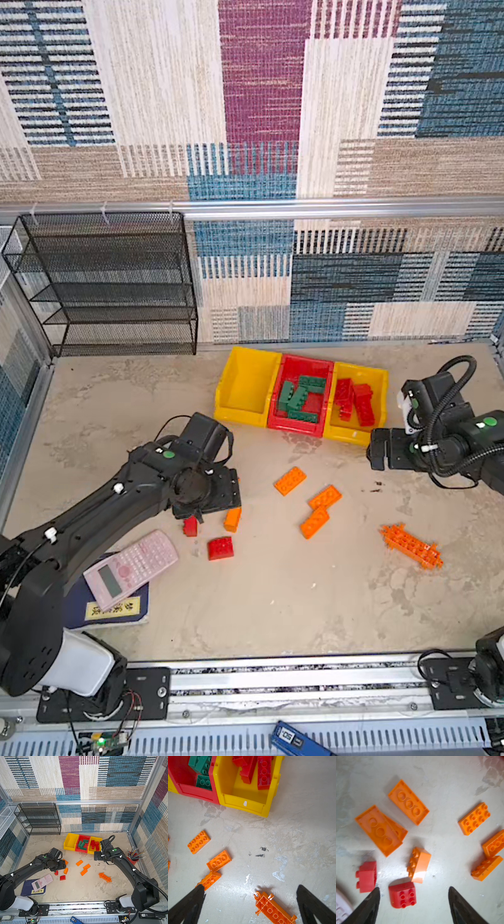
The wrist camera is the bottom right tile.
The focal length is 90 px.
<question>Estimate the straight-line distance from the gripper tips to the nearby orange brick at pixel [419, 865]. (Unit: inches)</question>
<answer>2 inches.</answer>
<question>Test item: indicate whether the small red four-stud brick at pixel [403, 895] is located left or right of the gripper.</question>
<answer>Left.</answer>
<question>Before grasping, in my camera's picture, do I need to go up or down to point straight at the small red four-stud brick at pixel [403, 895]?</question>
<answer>Down.</answer>
